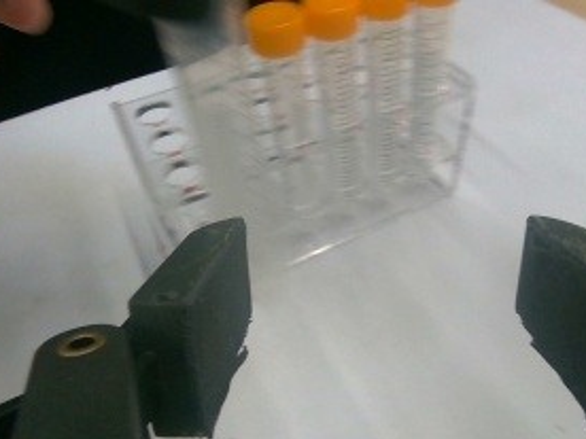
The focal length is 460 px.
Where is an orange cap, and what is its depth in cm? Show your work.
Location: (268, 26)
Edge pixels: (249, 30), (304, 30)
Size in pixels = 304 - 249 = 55 px
Real size: about 1.9 cm
Distance from the camera = focal length * real size / size in pixels = 460 * 1.9 / 55 = 15.9 cm
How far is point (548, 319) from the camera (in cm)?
9.2
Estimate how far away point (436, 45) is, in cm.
20.0
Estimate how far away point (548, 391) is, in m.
0.20
